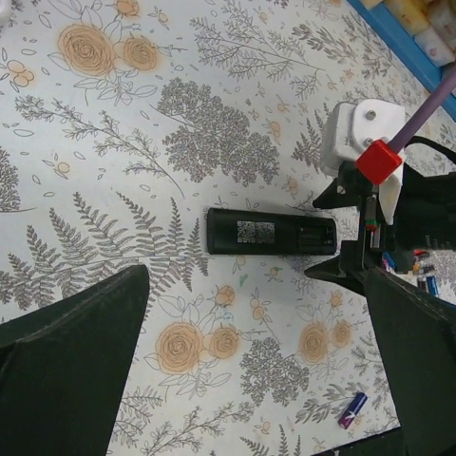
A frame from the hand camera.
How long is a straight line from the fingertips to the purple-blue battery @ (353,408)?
Close to 31.6 centimetres.
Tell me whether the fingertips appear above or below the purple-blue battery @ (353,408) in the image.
In the image, the fingertips are above the purple-blue battery @ (353,408).
